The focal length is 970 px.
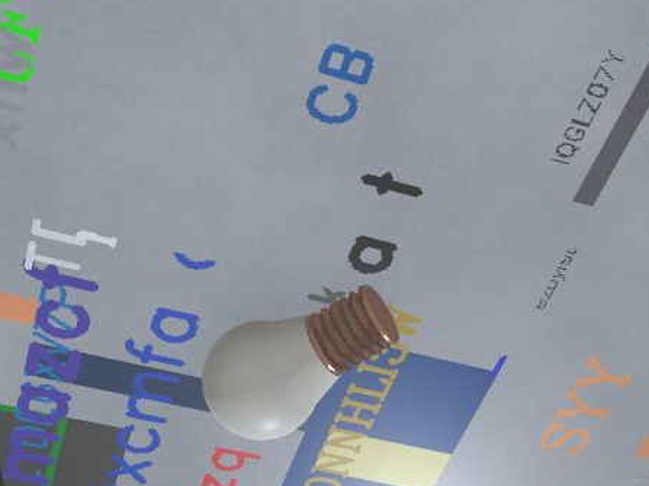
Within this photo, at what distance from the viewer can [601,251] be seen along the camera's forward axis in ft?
0.672

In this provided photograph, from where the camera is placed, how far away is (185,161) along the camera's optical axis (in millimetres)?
187

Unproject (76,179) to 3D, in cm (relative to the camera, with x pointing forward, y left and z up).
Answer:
(18.7, 4.8, 1.2)

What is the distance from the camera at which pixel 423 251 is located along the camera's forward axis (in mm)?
202

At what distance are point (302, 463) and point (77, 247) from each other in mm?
79

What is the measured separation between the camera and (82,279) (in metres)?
0.200

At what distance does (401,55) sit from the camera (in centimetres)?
17.8

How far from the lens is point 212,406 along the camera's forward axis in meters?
0.195

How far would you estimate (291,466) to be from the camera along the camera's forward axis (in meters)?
0.233

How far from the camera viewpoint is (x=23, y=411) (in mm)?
218

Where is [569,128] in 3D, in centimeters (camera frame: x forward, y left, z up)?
(18.9, -4.7, 2.2)

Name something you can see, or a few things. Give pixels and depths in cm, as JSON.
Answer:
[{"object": "bulb", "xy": [291, 363], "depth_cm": 19.0}]
